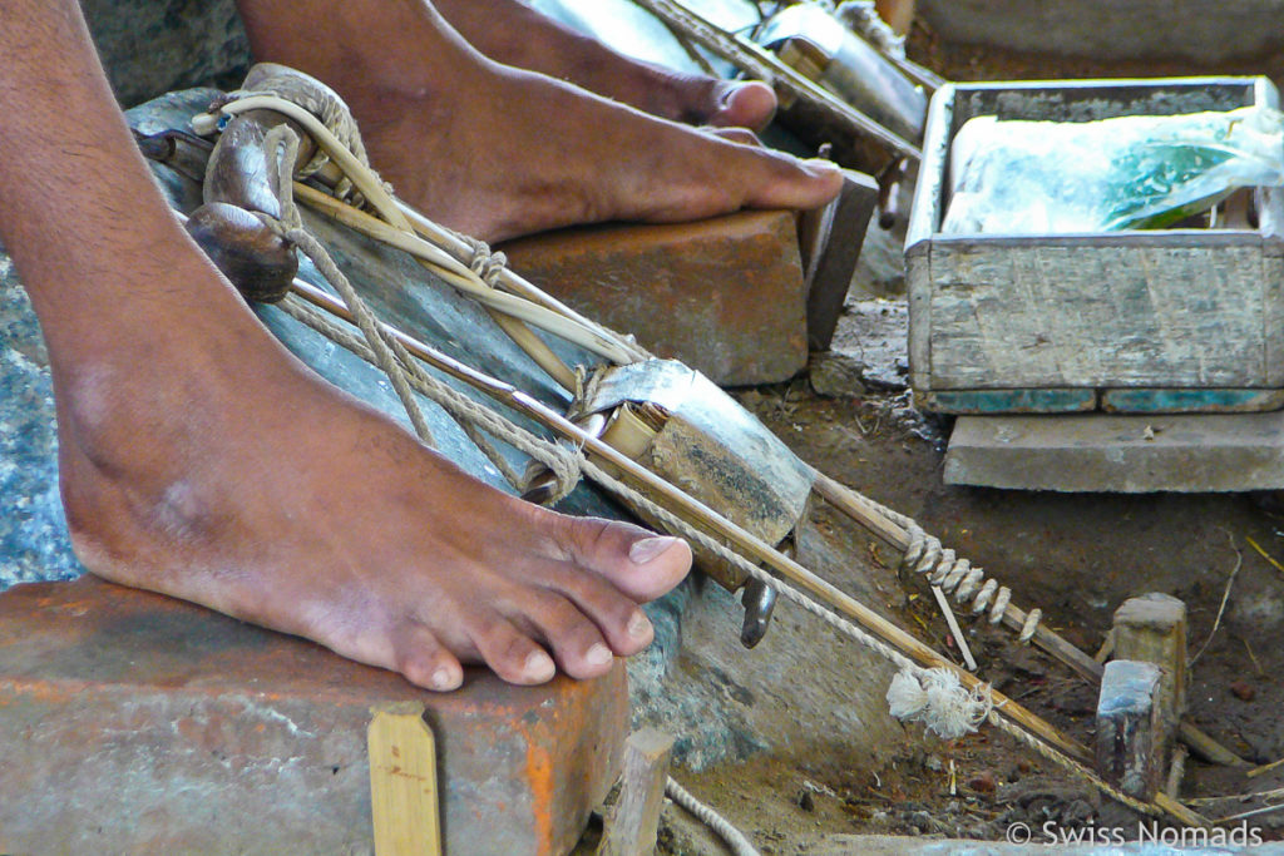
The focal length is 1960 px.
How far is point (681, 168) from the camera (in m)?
1.098
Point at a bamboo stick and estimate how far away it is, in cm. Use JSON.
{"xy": [711, 518], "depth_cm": 81.2}
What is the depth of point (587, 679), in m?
0.656
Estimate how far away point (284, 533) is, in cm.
67.0
